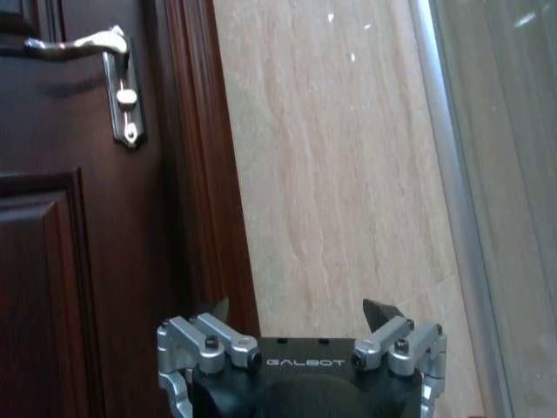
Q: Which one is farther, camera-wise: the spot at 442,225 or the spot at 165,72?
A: Farther: the spot at 442,225
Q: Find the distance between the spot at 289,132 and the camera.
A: About 0.475 metres.
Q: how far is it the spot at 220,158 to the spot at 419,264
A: 0.429 metres
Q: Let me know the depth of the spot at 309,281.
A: I'd estimate 0.458 metres.
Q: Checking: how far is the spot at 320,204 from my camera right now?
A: The camera is 0.486 metres from the spot at 320,204.
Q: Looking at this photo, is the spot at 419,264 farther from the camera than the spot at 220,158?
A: yes
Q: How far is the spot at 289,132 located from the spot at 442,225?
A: The distance is about 0.396 metres.
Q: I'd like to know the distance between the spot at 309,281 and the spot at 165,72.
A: ~0.328 metres
